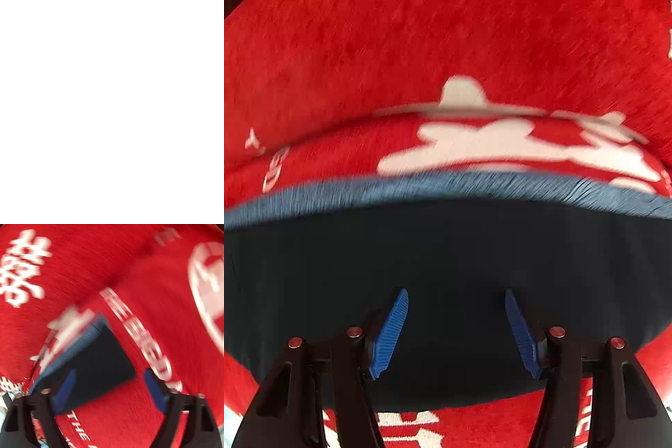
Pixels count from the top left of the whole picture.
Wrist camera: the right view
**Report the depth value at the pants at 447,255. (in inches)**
6.0 in

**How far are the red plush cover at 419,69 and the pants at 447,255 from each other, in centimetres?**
13.1 cm

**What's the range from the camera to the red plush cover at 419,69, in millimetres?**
110 mm

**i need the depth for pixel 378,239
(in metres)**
0.156 m

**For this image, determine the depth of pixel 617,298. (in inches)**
5.7 in

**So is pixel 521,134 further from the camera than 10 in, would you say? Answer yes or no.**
No

